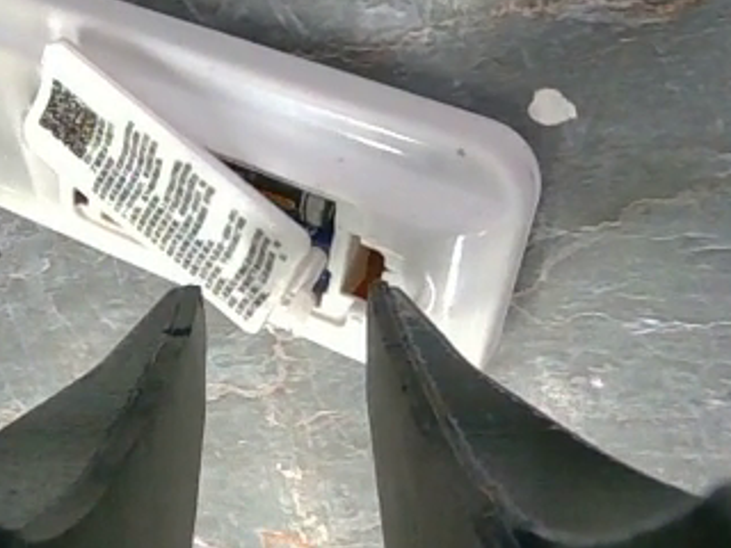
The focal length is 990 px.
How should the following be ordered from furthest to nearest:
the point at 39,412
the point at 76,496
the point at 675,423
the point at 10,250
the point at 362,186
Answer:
the point at 10,250
the point at 675,423
the point at 362,186
the point at 39,412
the point at 76,496

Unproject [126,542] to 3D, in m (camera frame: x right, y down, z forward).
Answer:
(-0.020, 0.022, 0.081)

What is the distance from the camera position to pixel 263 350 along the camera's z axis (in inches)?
8.23

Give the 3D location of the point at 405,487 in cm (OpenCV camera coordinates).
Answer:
(0.4, 2.1, 10.2)

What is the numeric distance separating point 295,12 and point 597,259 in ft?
0.213

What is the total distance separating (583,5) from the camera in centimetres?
14.5

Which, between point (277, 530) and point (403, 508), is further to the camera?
point (277, 530)

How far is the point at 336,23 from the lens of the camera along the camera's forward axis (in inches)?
6.39

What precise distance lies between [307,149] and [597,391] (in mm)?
69

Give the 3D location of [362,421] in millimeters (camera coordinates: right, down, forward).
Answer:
(-1, 30, 208)

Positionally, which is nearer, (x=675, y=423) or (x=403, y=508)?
(x=403, y=508)

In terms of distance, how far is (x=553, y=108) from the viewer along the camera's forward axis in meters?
0.155

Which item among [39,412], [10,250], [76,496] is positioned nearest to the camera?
[76,496]

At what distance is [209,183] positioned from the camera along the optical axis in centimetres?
15.4

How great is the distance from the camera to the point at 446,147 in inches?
5.80

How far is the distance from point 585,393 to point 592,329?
0.014 m

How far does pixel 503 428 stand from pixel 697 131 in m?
0.074

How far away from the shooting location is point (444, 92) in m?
0.161

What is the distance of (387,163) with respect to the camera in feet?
0.491

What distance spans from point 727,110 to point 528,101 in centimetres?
2.9

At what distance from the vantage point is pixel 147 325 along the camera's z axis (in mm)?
125

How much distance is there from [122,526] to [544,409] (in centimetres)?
12.0

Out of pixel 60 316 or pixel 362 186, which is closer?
pixel 362 186
